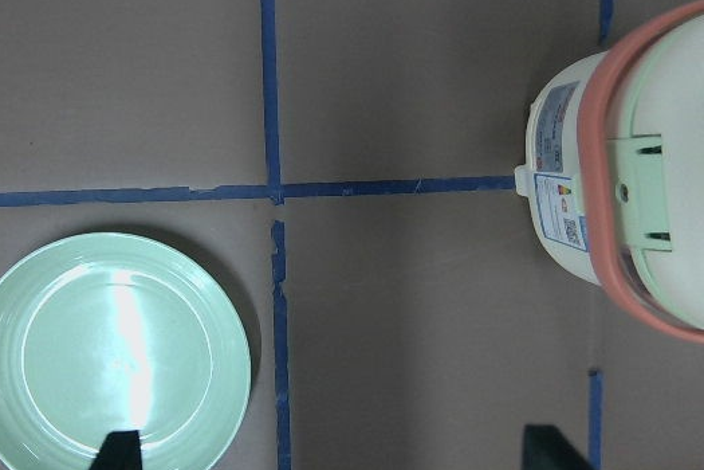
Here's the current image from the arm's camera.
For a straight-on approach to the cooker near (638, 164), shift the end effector 6.6 inches right and 2.7 inches up.
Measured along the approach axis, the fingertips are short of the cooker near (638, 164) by 6.1 inches.
